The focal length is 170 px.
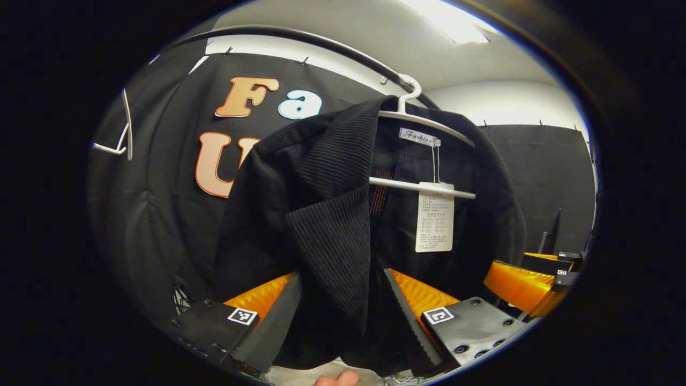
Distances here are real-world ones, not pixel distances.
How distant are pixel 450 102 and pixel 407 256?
9.563 ft

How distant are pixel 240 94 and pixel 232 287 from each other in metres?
0.908

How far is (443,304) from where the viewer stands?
7.2 cm

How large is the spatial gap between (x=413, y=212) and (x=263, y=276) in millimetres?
203

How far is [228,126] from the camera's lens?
0.571 meters

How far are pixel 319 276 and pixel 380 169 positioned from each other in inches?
5.86

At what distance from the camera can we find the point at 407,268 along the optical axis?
0.600 ft

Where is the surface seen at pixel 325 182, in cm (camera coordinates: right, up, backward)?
(-1.5, 1.3, -15.0)

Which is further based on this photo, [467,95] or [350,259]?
[467,95]

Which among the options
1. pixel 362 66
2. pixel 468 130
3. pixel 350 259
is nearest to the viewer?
pixel 350 259

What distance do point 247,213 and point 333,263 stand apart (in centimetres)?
12.2

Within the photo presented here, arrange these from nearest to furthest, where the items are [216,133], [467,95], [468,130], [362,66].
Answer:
[468,130], [216,133], [362,66], [467,95]

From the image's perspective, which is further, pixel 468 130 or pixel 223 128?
pixel 223 128

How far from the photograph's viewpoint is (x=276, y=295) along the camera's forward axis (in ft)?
0.311

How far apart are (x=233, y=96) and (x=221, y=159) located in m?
0.391

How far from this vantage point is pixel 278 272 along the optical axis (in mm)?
177

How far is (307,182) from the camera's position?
154mm

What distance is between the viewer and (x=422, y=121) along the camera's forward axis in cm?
18.9

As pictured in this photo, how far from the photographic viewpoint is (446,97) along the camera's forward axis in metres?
1.930

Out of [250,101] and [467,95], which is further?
[467,95]

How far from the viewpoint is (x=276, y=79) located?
711 millimetres

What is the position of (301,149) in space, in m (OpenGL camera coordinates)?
(-0.049, 0.062, -0.197)

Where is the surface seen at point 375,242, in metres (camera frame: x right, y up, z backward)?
(0.042, -0.066, -0.199)
